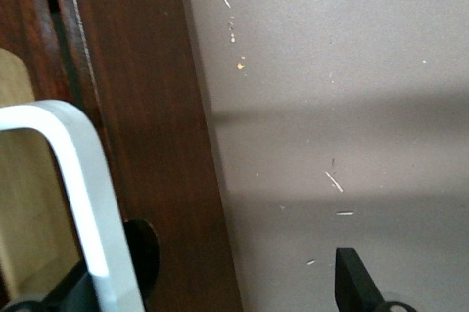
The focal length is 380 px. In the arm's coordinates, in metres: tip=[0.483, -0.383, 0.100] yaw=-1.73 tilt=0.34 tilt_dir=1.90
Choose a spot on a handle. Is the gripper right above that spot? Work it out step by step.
Handle: pixel (64, 124)
Going straight down, the gripper lands at: (281, 165)
Error right in the picture ≈ -0.032 m
Error up in the picture ≈ 0.070 m
Picture right, in the arm's axes = (cos(yaw), sin(yaw)) = (cos(-1.73), sin(-1.73)) = (-0.159, -0.987)
Picture up, in the arm's axes = (-sin(yaw), cos(yaw)) = (0.987, -0.159)
Move = error right × picture right + error up × picture up = -0.032 × (-0.159, -0.987) + 0.070 × (0.987, -0.159) = (0.074, 0.020) m
Goal = tip + move = (0.483, -0.383) + (0.074, 0.020) = (0.557, -0.363) m
Distance to move = √(0.074² + 0.020²) = 0.077 m
Lined up (within 0.02 m)? 0.077 ≥ 0.02, so no
